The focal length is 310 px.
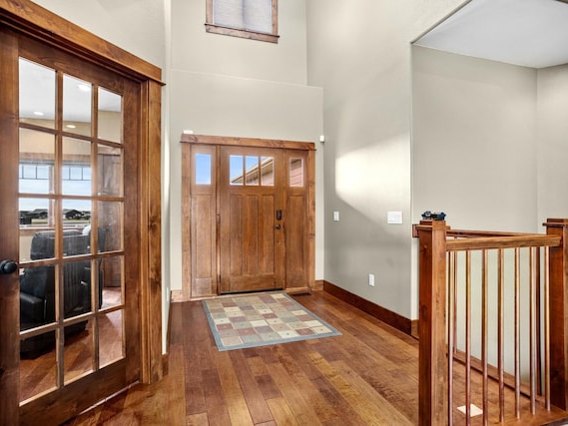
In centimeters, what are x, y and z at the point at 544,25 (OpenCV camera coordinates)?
(218, -157, 265)

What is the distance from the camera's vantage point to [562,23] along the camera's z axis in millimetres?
2621

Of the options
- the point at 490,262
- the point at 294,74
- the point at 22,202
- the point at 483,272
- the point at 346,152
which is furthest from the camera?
the point at 294,74

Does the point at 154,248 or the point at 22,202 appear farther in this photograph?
the point at 154,248

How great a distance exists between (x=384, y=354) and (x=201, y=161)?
10.2 ft

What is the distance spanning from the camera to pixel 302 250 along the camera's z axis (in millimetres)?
4543

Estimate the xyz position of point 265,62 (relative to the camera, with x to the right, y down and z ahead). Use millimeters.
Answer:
(-297, -2328, 4772)

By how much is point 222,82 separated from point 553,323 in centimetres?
421

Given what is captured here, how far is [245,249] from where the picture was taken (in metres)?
4.31

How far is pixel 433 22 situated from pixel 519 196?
2103 millimetres

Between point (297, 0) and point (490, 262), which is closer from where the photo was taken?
point (490, 262)

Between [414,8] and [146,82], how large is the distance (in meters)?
2.43

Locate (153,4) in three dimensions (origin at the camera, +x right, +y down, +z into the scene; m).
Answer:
(-0.88, -1.40, 2.06)

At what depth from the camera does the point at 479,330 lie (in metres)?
3.13

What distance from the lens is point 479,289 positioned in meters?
3.16

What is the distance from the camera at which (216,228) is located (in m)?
4.17

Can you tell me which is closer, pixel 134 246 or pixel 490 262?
pixel 134 246

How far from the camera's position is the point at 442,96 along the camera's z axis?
10.1 feet

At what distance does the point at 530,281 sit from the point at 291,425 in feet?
5.40

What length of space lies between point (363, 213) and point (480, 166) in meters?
1.27

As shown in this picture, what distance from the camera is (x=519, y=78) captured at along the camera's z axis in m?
3.44

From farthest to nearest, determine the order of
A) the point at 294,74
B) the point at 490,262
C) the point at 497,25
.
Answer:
the point at 294,74
the point at 490,262
the point at 497,25

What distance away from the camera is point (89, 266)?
5.85 ft
